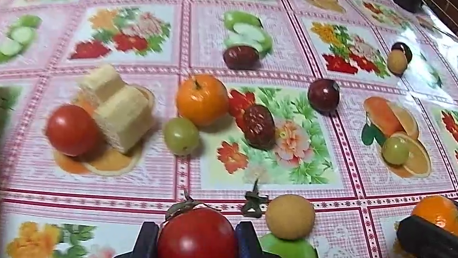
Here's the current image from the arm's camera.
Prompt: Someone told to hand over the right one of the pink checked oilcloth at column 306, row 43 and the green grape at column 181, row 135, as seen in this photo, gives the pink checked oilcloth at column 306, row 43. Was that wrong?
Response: No

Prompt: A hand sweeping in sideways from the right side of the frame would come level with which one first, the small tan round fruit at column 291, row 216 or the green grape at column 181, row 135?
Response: The small tan round fruit

